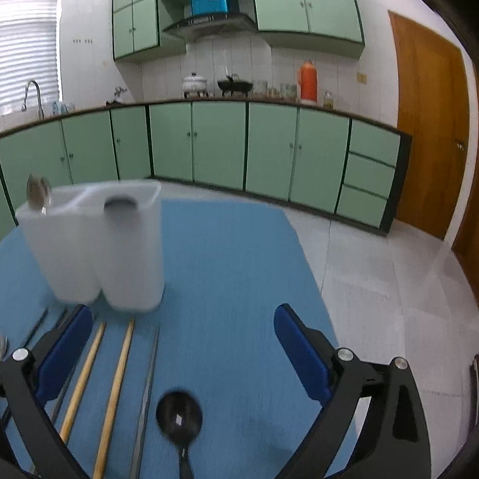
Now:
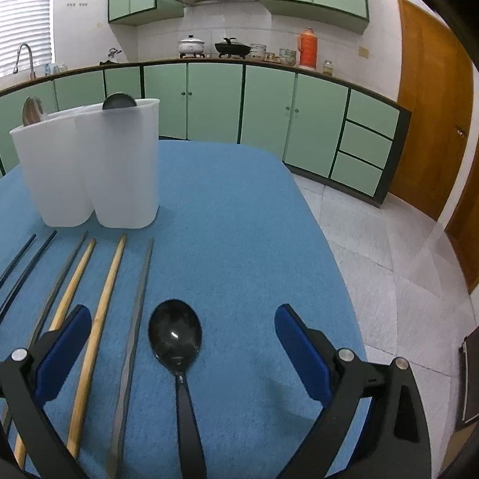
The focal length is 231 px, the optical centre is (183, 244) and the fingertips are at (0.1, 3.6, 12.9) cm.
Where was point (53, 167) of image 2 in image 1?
[61, 255]
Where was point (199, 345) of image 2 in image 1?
[199, 428]
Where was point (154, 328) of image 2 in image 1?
[161, 414]
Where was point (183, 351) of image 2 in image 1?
[185, 433]
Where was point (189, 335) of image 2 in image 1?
[191, 421]
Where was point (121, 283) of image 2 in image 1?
[131, 368]
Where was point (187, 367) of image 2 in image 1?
[189, 442]
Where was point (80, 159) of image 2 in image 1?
[87, 249]
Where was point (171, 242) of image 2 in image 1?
[177, 327]
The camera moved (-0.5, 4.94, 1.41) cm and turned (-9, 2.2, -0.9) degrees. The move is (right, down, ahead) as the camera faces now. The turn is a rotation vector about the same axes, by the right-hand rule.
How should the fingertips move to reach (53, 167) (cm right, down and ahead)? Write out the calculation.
Match in image 1: (61, 255)
Lens distortion: too large to triangulate
Depth: about 18.7 cm
Right of the camera: about -12.5 cm
Down from the camera: about -7.3 cm
From the fingertips = (right, down, depth) - fingertips = (-12.5, -7.3, 18.7) - (0.1, 3.6, 12.9) = (-12.6, -10.9, 5.8) cm
If I closed now, would that point be between the fingertips? no
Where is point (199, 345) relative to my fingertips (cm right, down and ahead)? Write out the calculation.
Match in image 1: (199, 428)
Lens distortion: too large to triangulate
Depth: about 13.2 cm
Right of the camera: about 1.0 cm
Down from the camera: about 6.2 cm
From the fingertips = (right, down, depth) - fingertips = (1.0, 6.2, 13.2) - (0.1, 3.6, 12.9) = (0.9, 2.6, 0.3) cm
If I closed now, would that point be between the fingertips? no
